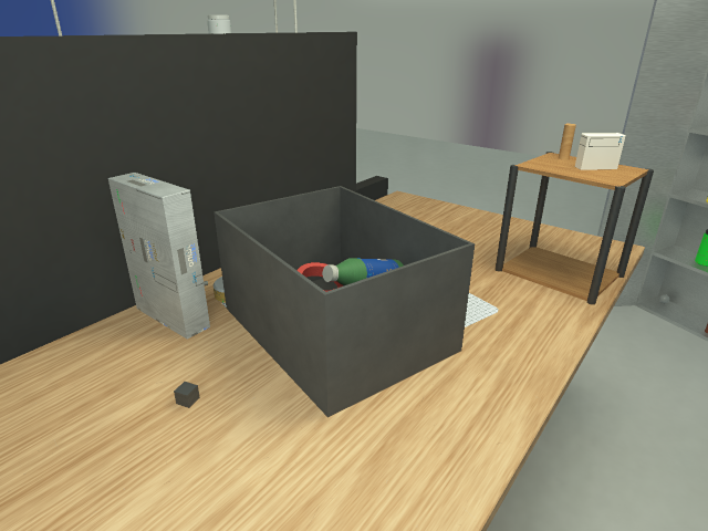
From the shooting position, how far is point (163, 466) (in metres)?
0.680

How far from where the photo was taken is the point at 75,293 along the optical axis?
3.796 feet

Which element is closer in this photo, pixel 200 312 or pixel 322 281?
pixel 200 312

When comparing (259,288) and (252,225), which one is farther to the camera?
(252,225)

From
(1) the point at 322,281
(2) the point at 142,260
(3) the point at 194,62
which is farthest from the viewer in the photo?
(3) the point at 194,62

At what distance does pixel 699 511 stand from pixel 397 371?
3.884 feet

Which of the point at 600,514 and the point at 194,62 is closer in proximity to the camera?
the point at 194,62

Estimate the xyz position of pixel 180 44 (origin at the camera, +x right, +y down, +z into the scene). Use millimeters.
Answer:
(-422, -538, 1195)

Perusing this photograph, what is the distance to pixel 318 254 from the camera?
1.142 meters

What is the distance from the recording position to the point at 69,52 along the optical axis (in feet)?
3.305

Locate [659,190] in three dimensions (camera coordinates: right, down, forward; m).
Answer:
(1.334, -0.326, 2.138)

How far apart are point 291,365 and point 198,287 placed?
0.254 m

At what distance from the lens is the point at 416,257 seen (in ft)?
3.118

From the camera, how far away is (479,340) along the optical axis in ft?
3.133

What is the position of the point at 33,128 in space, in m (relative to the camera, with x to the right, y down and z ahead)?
(-0.650, -0.277, 0.994)

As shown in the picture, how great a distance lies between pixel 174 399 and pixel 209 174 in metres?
0.747

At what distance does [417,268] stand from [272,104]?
0.935m

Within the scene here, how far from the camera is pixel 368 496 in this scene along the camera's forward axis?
638mm

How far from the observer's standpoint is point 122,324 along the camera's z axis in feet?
3.272

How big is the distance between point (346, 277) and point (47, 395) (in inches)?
21.03

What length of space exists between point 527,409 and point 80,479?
0.659 metres

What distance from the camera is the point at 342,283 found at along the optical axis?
890mm

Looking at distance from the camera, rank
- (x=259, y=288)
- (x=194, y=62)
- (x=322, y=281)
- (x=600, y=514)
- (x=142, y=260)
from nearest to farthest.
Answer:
(x=259, y=288) → (x=142, y=260) → (x=322, y=281) → (x=194, y=62) → (x=600, y=514)
